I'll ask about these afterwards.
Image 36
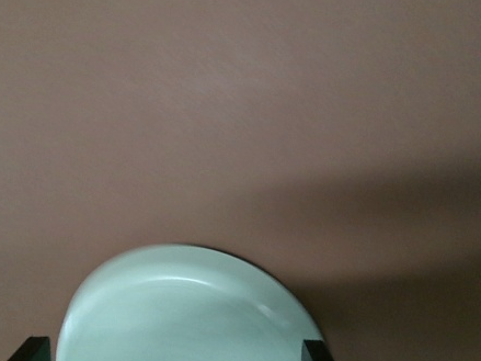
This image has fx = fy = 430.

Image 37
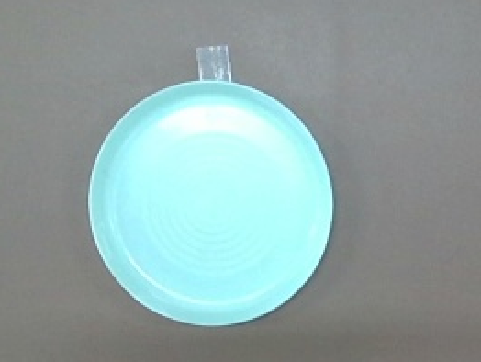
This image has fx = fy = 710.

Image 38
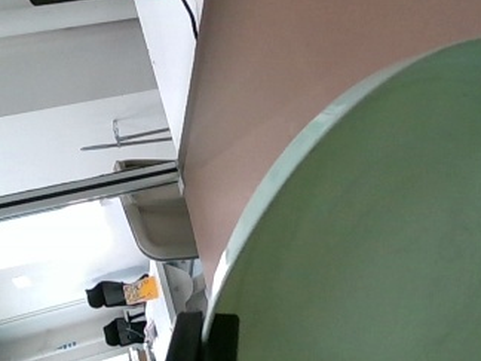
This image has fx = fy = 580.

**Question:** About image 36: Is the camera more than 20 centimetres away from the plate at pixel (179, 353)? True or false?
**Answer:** true

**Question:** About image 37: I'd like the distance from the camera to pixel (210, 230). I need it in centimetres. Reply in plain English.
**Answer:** 54.6 centimetres or so.

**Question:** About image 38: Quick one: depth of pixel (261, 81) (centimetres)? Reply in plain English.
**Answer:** Roughly 60.1 centimetres from the viewpoint.

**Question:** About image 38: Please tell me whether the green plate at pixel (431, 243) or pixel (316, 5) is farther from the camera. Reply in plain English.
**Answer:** Pixel (316, 5) is deeper.

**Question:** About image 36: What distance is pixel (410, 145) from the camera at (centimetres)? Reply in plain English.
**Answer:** About 23.5 centimetres.

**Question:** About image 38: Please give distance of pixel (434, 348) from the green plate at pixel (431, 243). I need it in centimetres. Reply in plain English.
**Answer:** Roughly 4.4 centimetres.

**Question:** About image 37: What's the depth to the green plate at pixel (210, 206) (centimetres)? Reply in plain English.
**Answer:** About 54.7 centimetres from the camera.

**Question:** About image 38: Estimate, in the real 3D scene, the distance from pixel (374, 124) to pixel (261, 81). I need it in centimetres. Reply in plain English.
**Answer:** Just about 45.6 centimetres.

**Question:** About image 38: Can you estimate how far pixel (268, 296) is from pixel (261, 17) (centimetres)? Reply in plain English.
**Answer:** I'd say 43.5 centimetres.

